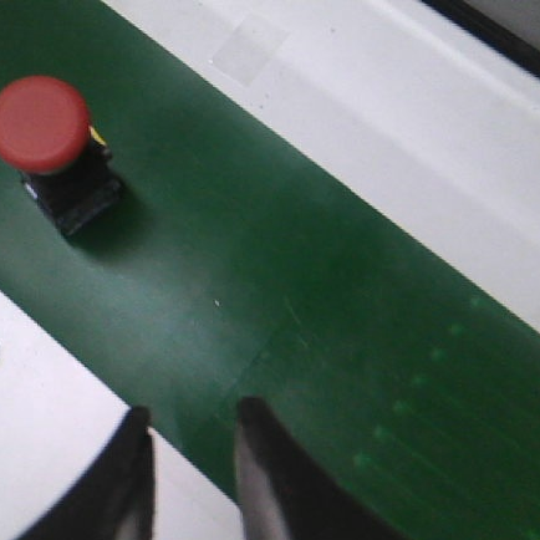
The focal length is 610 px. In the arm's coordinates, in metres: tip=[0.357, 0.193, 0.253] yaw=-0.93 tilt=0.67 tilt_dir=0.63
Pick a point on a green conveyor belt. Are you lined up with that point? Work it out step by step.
Green conveyor belt: at (240, 276)
Going straight down, the gripper lands at: (200, 468)
Error right in the image ≈ 0.021 m
Error up in the image ≈ 0.087 m
Image right, in the arm's axes = (cos(yaw), sin(yaw)) = (cos(-0.93), sin(-0.93)) = (0.598, -0.802)
Image up, in the arm's axes = (-sin(yaw), cos(yaw)) = (0.802, 0.598)
Move = error right × image right + error up × image up = 0.021 × (0.598, -0.802) + 0.087 × (0.802, 0.598) = (0.082, 0.035) m
Goal = tip + move = (0.357, 0.193) + (0.082, 0.035) = (0.439, 0.228) m
Distance to move = √(0.082² + 0.035²) = 0.089 m
Lined up (within 0.02 m)? 0.089 ≥ 0.02, so no
